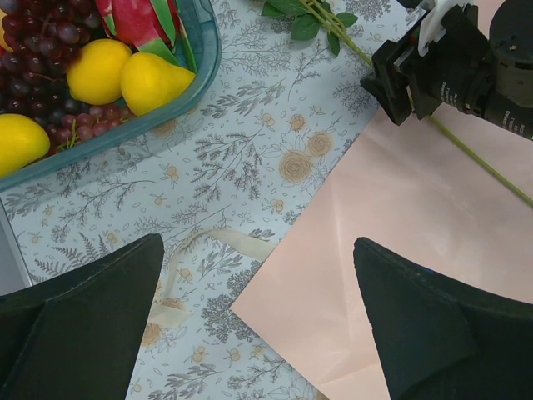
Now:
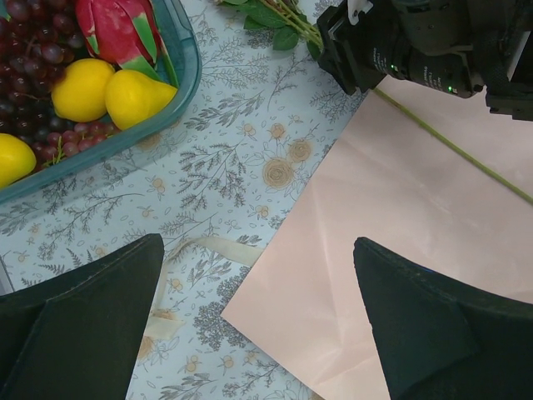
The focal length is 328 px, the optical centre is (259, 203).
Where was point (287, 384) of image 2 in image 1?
[293, 381]
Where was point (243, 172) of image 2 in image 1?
[259, 164]
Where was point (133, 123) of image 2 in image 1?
[149, 109]
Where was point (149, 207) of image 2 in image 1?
[162, 195]
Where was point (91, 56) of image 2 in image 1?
[107, 36]
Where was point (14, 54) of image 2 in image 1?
[29, 33]
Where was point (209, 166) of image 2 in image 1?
[224, 155]
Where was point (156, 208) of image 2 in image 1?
[168, 197]
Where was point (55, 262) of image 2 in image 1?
[67, 245]
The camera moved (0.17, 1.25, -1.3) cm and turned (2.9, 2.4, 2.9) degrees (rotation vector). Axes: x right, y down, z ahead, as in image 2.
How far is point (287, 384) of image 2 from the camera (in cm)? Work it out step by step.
Match in image 1: (293, 381)
Lens distortion: small
With the camera's turn undone = (293, 381) rotated by (-2.9, -2.4, -2.9) degrees = (290, 401)
Parallax in y = 401 - 384 = 17 px
Pixels from centre = 401 - 203 = 198 px
Depth = (focal length × move down - pixels from centre × move ahead) / parallax = (328 × 1.25 - 198 × (-1.3)) / 17 = (410 - (-257.4)) / 17 = 667.4 / 17 = 39.3 cm
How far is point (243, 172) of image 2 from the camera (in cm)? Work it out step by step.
Match in image 1: (259, 164)
Lens distortion: small
With the camera's turn undone = (259, 164) rotated by (-2.9, -2.4, -2.9) degrees = (244, 181)
Parallax in y = 181 - 172 = 9 px, too small to triangulate
Estimated depth ≈ 42.4 cm
